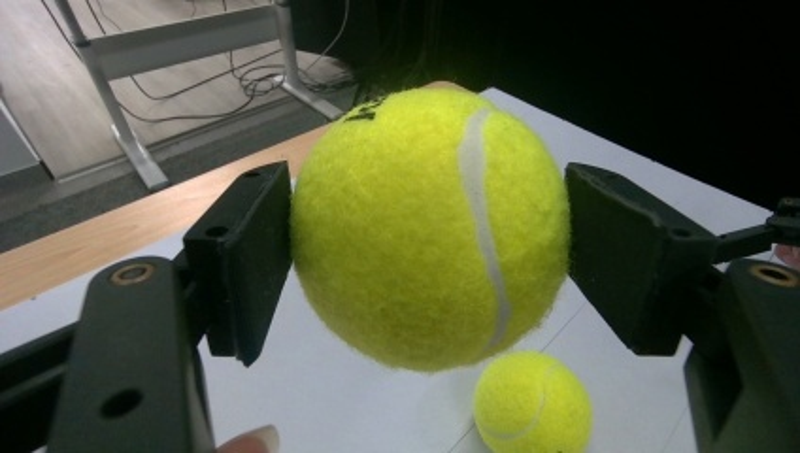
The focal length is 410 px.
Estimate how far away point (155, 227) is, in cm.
41.7
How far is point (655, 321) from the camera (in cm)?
7.1
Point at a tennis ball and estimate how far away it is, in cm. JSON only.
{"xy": [531, 404], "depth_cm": 21.8}
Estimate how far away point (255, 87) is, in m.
2.099
